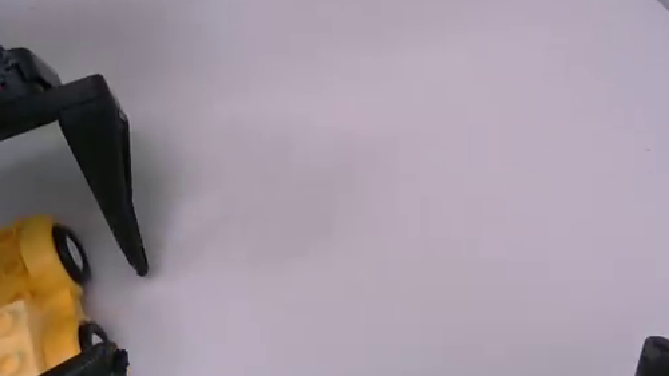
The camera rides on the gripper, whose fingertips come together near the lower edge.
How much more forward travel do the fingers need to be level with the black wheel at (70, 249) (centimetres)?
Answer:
12.3
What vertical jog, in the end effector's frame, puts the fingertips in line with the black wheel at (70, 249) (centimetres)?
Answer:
5.6 down
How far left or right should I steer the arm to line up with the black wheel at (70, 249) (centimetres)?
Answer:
13.8 to the left
